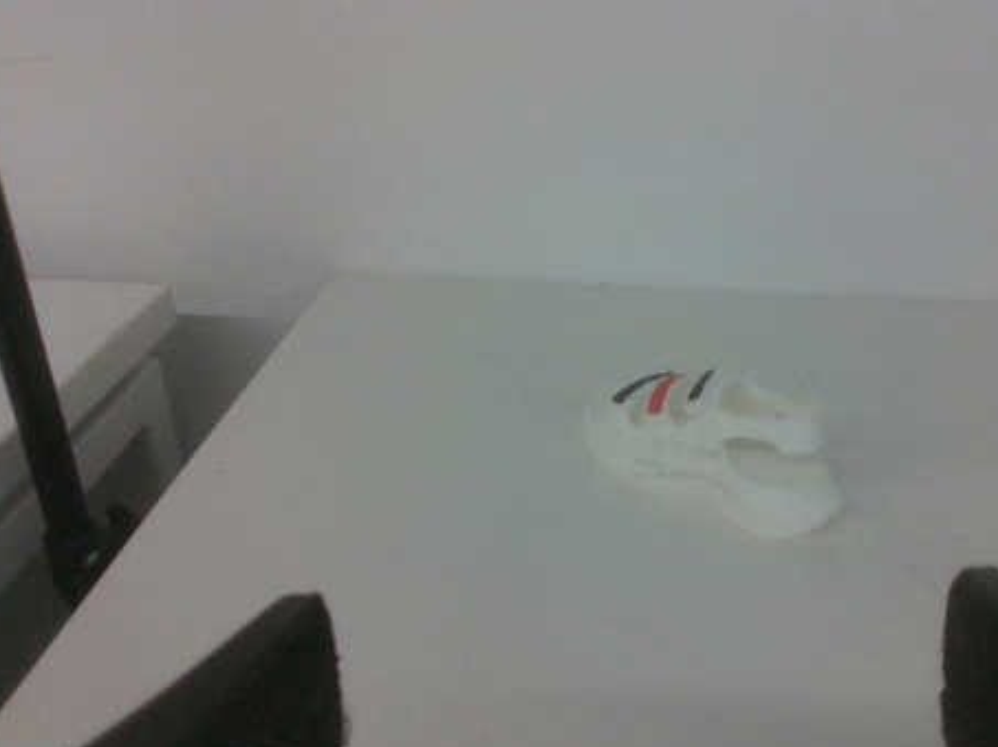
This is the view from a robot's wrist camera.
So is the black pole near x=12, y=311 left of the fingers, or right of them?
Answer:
Left.
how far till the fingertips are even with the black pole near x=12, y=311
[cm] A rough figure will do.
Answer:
28 cm.
